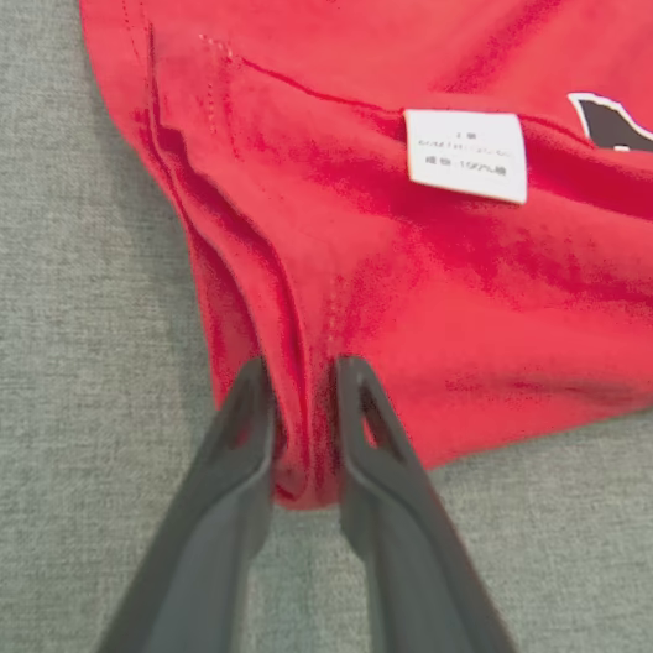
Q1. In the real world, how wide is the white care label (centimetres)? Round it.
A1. approximately 3 cm

